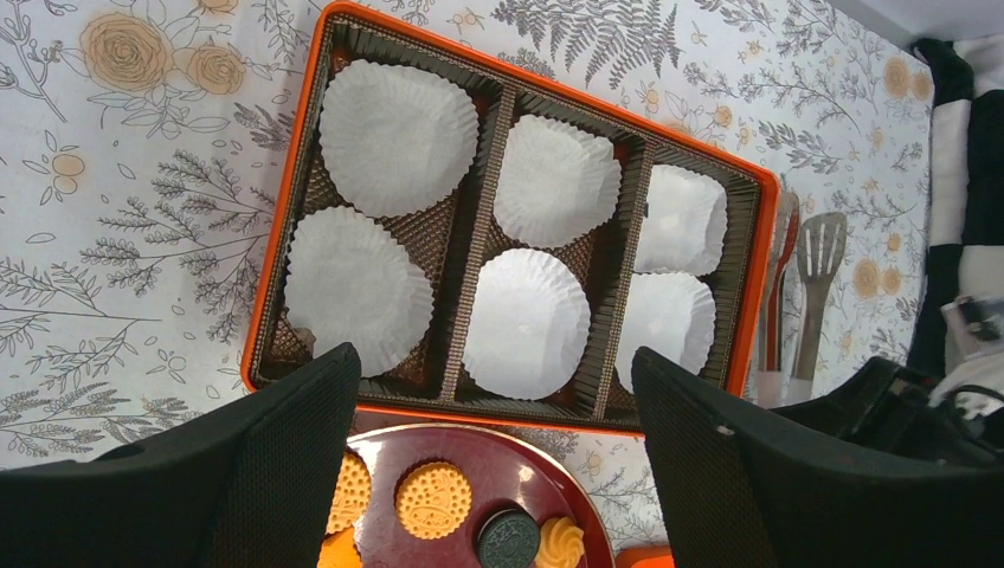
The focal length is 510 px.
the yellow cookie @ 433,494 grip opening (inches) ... 1.8
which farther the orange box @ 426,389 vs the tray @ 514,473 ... tray
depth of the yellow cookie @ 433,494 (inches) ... 12.6
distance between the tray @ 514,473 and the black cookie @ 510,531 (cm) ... 3.7
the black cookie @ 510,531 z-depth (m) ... 0.341
